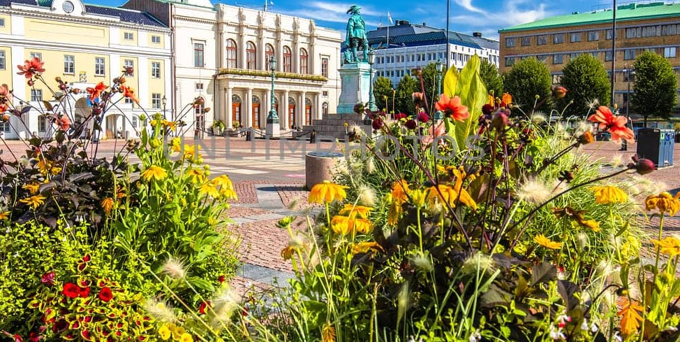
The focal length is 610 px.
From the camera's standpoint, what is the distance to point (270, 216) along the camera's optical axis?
921cm

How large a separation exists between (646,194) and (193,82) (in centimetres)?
5618

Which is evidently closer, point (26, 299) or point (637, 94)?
point (26, 299)

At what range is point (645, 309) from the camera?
1856mm

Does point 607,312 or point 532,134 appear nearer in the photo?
point 607,312

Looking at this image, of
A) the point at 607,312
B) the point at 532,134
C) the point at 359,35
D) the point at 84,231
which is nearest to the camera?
the point at 607,312

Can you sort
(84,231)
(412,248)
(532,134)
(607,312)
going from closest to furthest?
1. (607,312)
2. (412,248)
3. (84,231)
4. (532,134)

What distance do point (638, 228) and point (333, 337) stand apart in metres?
4.05

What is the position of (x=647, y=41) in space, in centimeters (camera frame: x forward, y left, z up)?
(7365, -3686, 1557)

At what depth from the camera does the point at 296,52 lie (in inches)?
2571

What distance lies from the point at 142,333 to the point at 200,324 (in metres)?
0.23

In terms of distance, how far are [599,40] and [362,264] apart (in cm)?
8246

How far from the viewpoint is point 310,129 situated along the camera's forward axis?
4121 cm

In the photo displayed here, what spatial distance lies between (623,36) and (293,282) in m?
83.5

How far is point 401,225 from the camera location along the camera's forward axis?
2.04 meters

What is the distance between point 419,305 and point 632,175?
189cm

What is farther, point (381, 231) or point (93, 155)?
point (93, 155)

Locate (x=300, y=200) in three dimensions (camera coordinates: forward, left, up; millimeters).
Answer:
(2625, 172, -125)

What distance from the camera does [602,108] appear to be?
73.9 inches

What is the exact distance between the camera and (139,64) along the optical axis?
52908 millimetres

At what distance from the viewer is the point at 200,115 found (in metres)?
4.97

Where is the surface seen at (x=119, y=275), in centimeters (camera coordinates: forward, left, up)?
(239, 87, -41)

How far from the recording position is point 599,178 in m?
2.05
